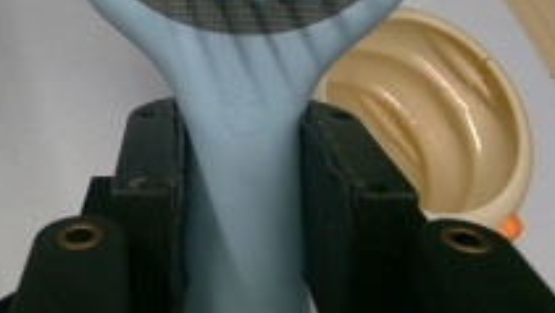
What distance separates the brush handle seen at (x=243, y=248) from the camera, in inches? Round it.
Approximately 4 in
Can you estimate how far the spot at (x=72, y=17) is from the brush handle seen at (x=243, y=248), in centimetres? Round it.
Approximately 24 cm
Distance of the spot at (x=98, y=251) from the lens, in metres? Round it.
Approximately 0.06 m
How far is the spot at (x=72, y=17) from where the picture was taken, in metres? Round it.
Approximately 0.29 m
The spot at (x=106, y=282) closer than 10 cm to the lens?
Yes
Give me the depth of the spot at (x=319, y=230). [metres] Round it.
Approximately 0.09 m
